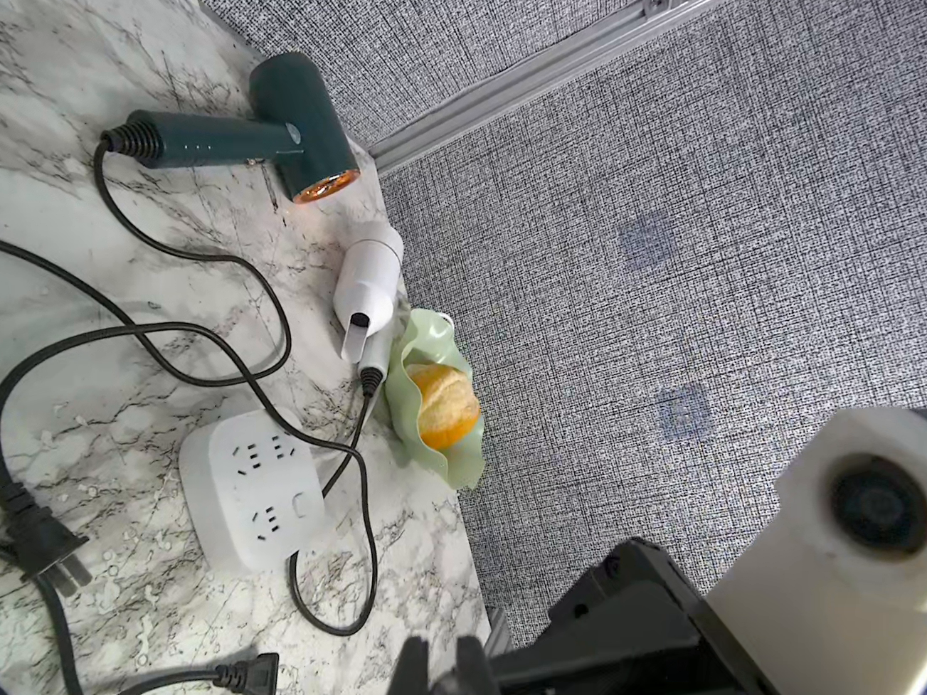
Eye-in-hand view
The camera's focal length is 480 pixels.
10 centimeters forward along the gripper axis — would that still leave it short of the white power strip near [253, 489]? Answer: yes
Does the white power strip near [253, 489] appear on the left or right relative to the tool tip? Answer: left
